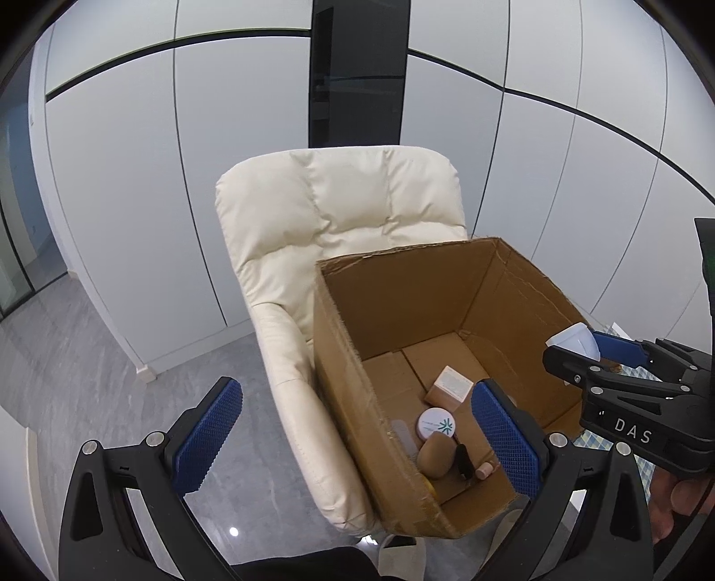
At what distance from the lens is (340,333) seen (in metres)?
0.224

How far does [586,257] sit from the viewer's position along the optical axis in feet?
3.312

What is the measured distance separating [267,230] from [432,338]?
13.68 inches

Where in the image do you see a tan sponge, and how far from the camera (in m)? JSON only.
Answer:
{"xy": [435, 454], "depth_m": 0.298}

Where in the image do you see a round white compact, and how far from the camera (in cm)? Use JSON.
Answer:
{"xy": [436, 423], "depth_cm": 35.4}

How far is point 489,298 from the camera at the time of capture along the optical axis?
0.426 m

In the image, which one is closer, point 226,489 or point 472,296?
point 472,296

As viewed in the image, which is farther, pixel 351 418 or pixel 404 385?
pixel 404 385

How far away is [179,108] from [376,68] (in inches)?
23.88

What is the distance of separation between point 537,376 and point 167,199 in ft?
2.956

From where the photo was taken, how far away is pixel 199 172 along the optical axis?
0.580 meters

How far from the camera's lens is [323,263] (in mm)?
284

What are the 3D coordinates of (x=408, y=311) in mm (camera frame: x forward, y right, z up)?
(401, 78, -13)

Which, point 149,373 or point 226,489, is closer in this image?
point 226,489

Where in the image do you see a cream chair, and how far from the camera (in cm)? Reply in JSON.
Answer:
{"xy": [339, 200], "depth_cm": 48.5}

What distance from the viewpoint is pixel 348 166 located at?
0.474 metres

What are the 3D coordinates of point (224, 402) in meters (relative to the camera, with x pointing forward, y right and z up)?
(0.090, -0.049, -0.037)

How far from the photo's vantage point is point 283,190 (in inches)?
16.47

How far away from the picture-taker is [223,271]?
31.76 inches

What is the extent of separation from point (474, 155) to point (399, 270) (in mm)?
1236
